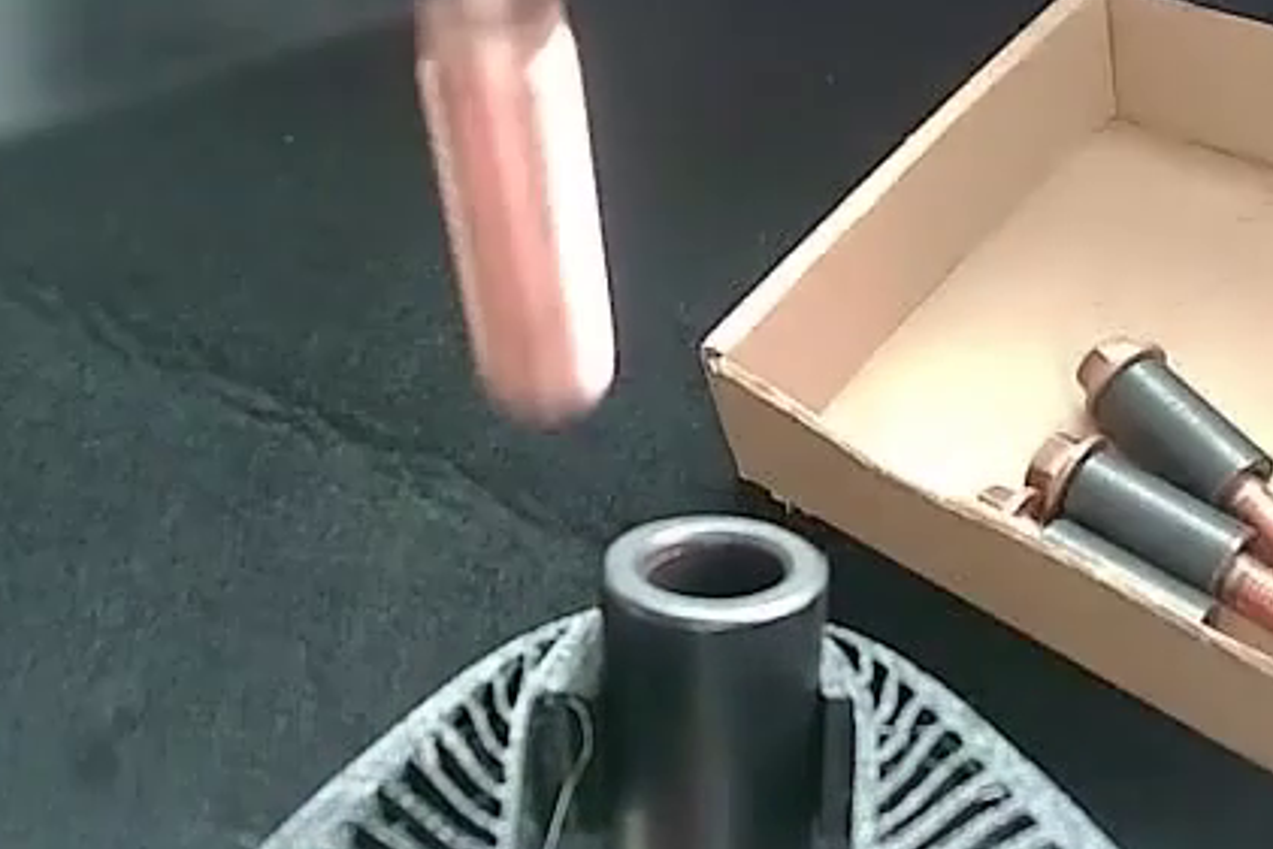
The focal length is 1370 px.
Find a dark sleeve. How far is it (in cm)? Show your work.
Pixel: (715, 753)
Edge pixels: (596, 740), (820, 748)
Size in pixels = sqrt((820 - 596)**2 + (748 - 740)**2) = 224 px
True size ~ 2.0 cm
Distance from the camera = focal length * true size / size in pixels = 1370 * 2.0 / 224 = 12.2 cm
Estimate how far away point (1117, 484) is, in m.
0.270
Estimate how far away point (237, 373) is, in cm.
37.1
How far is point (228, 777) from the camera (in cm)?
28.7
